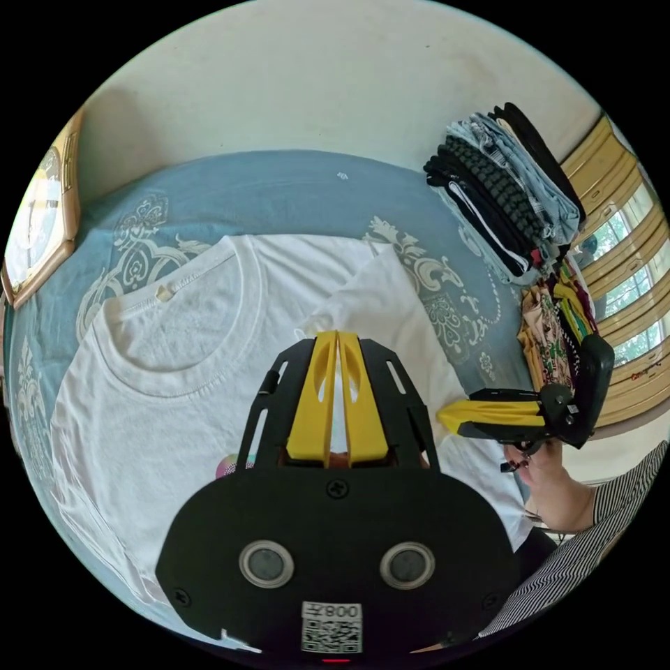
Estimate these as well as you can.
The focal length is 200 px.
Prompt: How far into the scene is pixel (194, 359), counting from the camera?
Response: It's roughly 16.0 centimetres from the lens.

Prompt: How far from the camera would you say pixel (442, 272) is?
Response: Somewhere near 32.5 centimetres.

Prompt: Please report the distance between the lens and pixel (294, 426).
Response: Somewhere near 6.8 centimetres.

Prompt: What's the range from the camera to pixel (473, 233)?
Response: Roughly 43.3 centimetres.

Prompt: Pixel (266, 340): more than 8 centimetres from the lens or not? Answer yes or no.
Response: yes

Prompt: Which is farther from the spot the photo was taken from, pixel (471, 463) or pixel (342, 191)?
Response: Pixel (342, 191) is the farther one.

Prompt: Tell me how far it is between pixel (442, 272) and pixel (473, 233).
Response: That's roughly 28.7 centimetres.

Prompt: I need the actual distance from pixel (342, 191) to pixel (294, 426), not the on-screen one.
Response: That's roughly 39.4 centimetres.

